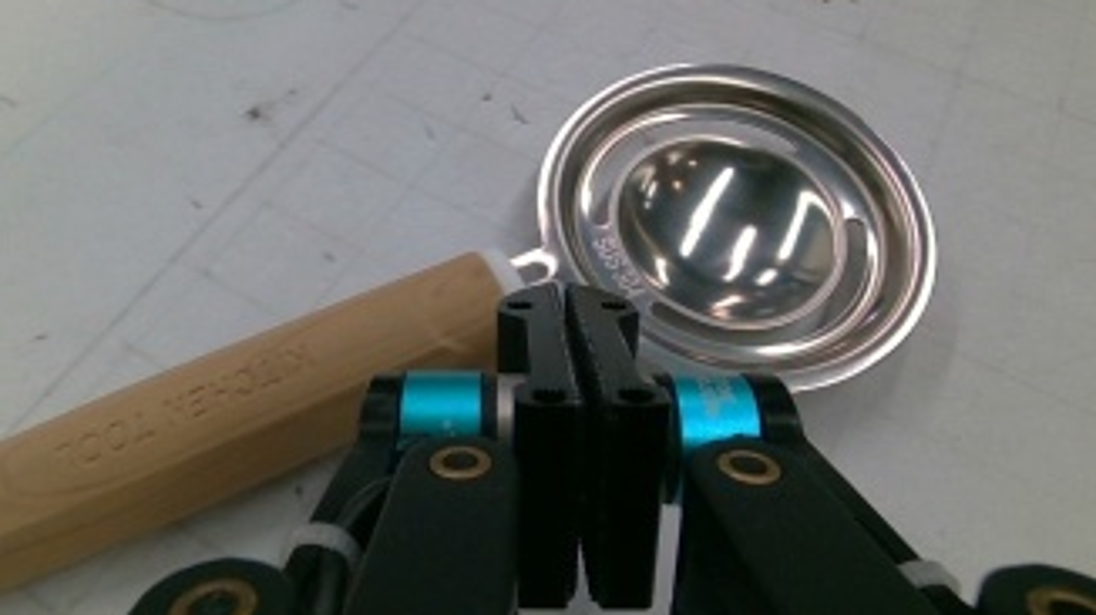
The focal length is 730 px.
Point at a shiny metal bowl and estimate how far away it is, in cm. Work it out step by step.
Pixel: (734, 206)
Edges: (538, 196), (931, 250)
Span in the image = √((931 - 538)² + (250 - 196)²) = 397 px
True span ≈ 7.4 cm
Distance = focal length × true span / span in the image = 730 × 7.4 / 397 = 13.6 cm
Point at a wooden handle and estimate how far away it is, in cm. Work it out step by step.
Pixel: (240, 415)
Edges: (113, 393), (167, 523)
Span in the image = √((167 - 113)² + (523 - 393)²) = 141 px
True span ≈ 2.1 cm
Distance = focal length × true span / span in the image = 730 × 2.1 / 141 = 10.9 cm
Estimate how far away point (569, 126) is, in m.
0.15
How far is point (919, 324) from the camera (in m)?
0.14
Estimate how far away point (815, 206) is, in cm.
14.3
